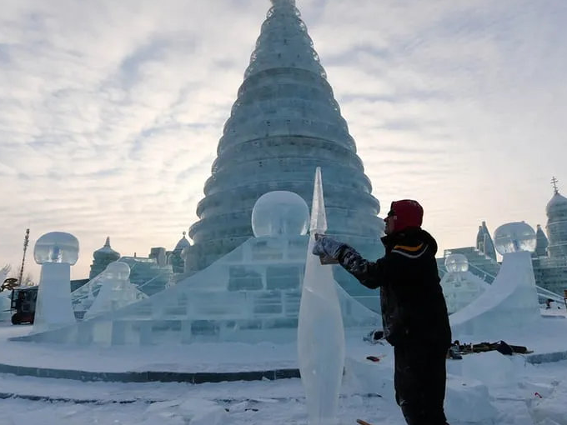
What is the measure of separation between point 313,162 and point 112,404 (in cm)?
910

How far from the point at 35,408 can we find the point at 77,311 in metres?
12.7

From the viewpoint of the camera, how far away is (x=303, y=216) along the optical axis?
24.7ft

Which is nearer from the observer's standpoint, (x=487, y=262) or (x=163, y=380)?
(x=163, y=380)

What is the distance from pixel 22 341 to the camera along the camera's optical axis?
7.74m

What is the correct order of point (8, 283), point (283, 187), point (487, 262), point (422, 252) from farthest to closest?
point (8, 283) > point (487, 262) > point (283, 187) > point (422, 252)

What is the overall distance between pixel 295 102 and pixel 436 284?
11197mm

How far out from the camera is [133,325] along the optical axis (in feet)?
22.2

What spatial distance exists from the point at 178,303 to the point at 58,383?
2489mm

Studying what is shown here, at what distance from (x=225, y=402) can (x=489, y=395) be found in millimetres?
2658

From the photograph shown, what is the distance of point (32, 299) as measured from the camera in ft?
56.3

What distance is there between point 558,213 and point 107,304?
111ft

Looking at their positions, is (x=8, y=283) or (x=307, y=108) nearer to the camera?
(x=307, y=108)

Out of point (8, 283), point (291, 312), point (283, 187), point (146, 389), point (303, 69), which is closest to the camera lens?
point (146, 389)

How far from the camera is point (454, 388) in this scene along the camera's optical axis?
10.4 feet

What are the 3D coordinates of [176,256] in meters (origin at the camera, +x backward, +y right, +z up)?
(-22.29, -6.30, -2.61)

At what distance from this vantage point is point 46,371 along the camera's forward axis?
4.84 meters

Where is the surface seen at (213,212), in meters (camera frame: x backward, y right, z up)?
(-11.73, -2.17, -0.03)

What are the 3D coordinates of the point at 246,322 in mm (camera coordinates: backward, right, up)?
(-6763, -670, -2004)

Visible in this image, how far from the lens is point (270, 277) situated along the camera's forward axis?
7.00 m

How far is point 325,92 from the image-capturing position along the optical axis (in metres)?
13.5

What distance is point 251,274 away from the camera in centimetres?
699

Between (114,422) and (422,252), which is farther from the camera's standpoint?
(114,422)
